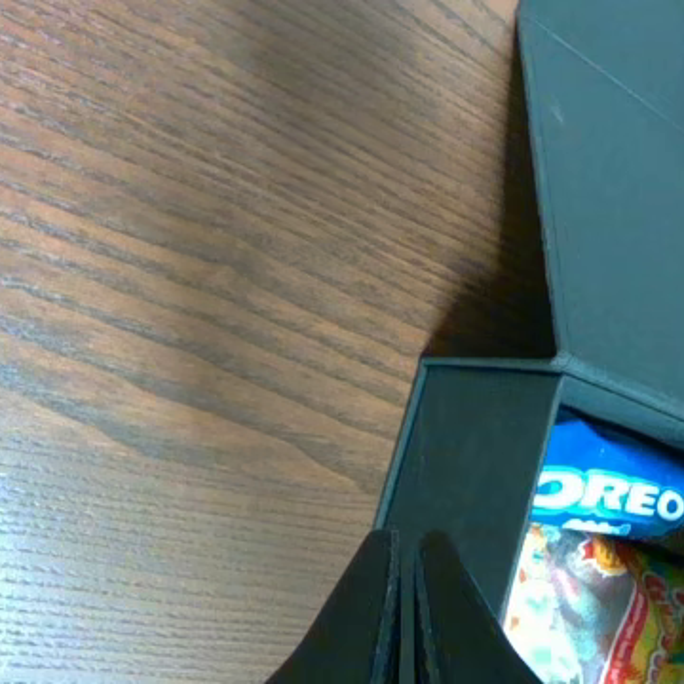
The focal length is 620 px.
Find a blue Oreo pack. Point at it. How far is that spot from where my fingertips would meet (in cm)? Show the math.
Where the fingertips would meet: pixel (396, 561), depth ≈ 9.5 cm
Blue Oreo pack: pixel (616, 491), depth ≈ 24.8 cm
Ahead = object depth − fingertip depth = 24.8 − 9.5 = 15.3 cm
Right of the fingertips ≈ 8.7 cm
Down from the fingertips ≈ 2.6 cm
Total distance = √(ahead² + right² + down²) = √(15.3² + 8.7² + 2.6²) = 17.8 cm
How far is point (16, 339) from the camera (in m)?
0.189
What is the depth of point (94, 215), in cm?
19.9
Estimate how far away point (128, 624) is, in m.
0.205
